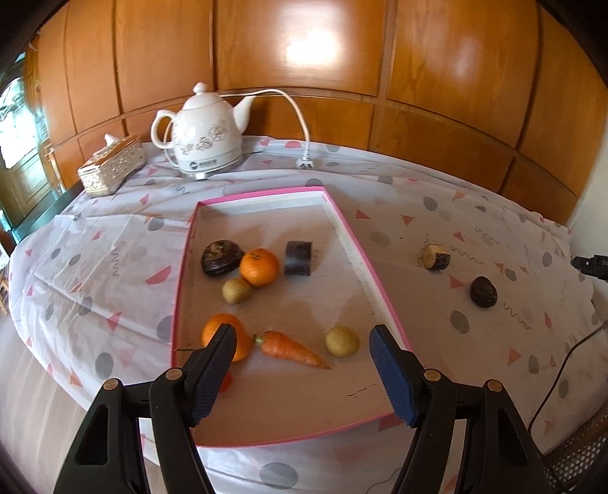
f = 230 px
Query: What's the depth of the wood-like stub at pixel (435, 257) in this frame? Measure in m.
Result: 0.257 m
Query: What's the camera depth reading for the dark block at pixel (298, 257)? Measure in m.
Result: 0.234 m
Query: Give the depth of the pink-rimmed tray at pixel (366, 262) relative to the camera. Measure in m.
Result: 0.229 m
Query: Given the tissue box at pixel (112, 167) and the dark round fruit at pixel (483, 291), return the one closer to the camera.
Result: The dark round fruit
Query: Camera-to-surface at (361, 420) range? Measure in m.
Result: 0.151 m
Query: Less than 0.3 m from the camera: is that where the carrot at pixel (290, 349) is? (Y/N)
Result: Y
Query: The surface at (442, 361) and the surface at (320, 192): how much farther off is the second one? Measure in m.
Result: 0.141 m
